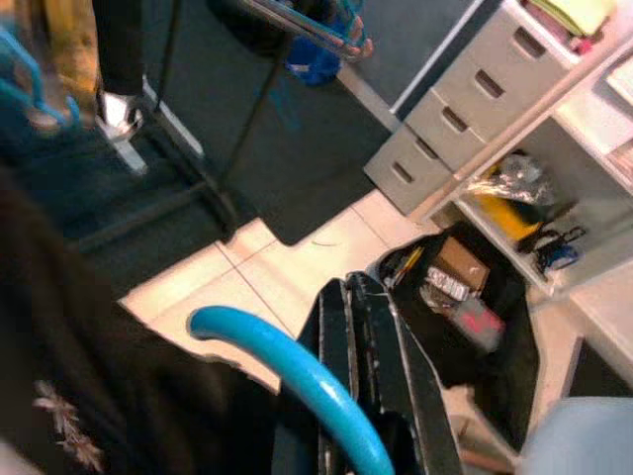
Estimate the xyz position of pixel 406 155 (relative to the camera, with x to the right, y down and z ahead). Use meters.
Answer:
(0.298, -0.282, 1.406)

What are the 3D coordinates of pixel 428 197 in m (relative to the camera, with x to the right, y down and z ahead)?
(0.380, -0.138, 1.417)

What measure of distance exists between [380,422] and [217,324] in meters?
0.03

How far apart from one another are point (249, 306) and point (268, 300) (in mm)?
56

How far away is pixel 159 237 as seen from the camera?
988mm

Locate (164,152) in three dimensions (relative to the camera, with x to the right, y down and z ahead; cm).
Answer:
(-42.8, -22.9, 109.8)

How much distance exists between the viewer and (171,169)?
1.09 m

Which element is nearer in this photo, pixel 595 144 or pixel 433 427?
pixel 433 427

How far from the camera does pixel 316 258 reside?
1.20 m

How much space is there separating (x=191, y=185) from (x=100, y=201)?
0.23 m

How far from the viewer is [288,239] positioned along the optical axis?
3.887 ft

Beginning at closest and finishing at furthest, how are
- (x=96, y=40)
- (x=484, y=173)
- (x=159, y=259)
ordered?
(x=96, y=40), (x=159, y=259), (x=484, y=173)

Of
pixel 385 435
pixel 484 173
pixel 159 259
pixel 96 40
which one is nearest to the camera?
pixel 385 435

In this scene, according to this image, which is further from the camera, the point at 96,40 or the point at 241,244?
the point at 241,244

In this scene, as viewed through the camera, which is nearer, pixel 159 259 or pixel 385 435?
pixel 385 435

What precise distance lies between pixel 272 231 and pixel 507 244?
803mm

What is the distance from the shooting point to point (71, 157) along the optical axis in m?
0.96

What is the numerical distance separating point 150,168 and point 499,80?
0.98 meters

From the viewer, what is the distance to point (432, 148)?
4.327 ft

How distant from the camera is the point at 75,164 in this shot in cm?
96.3

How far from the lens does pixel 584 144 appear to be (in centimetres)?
110.4

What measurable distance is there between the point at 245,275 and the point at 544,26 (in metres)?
1.00

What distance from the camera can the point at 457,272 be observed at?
1303mm
